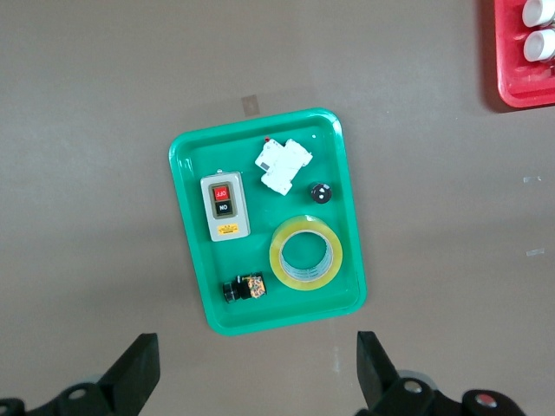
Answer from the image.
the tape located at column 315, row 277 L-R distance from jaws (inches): right 2.5
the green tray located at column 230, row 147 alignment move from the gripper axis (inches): left 2.7 and up 5.1
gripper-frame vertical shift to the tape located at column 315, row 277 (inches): down 2.8
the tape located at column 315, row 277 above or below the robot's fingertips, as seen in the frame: above
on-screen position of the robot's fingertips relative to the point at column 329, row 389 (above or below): above
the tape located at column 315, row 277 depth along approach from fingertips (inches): 13.9
